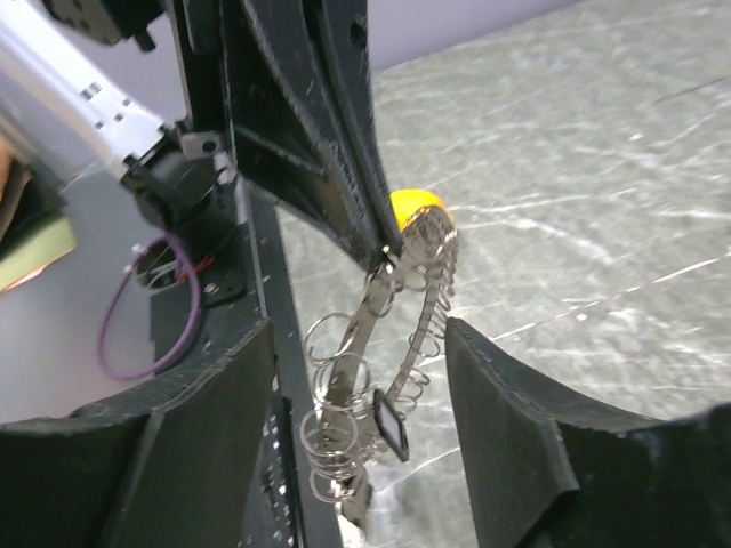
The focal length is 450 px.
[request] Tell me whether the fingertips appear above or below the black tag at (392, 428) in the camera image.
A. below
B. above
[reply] B
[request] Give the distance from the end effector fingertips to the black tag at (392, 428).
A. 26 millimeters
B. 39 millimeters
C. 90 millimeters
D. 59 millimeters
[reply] D
